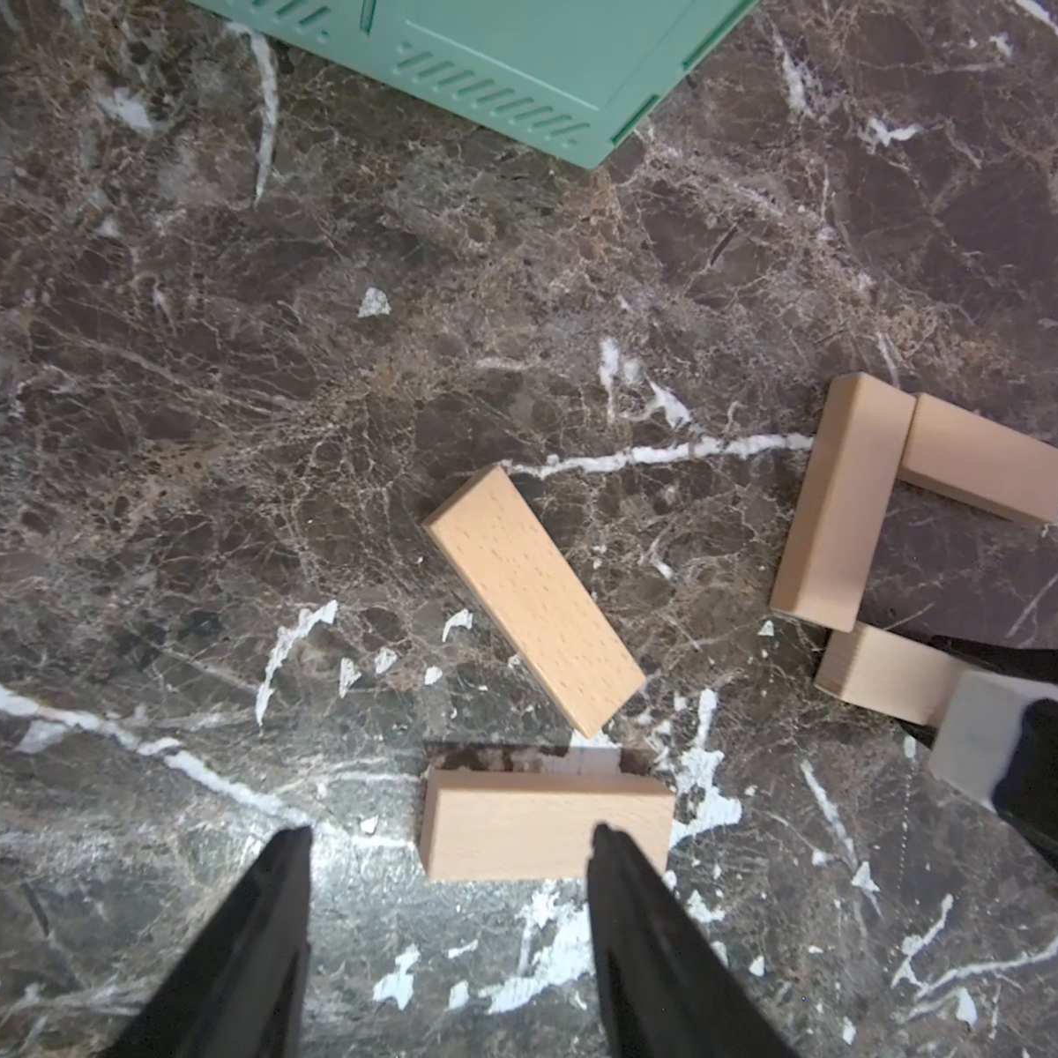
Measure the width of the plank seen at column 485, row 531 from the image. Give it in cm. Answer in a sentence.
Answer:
The real width of the plank seen at column 485, row 531 is roughly 3.0 cm.
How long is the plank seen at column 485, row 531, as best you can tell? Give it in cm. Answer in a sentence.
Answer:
The physical length of the plank seen at column 485, row 531 comes to roughly 9.1 cm.
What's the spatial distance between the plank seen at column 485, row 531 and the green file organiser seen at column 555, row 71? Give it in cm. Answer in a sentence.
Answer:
The plank seen at column 485, row 531 and the green file organiser seen at column 555, row 71 are 12.3 cm apart.
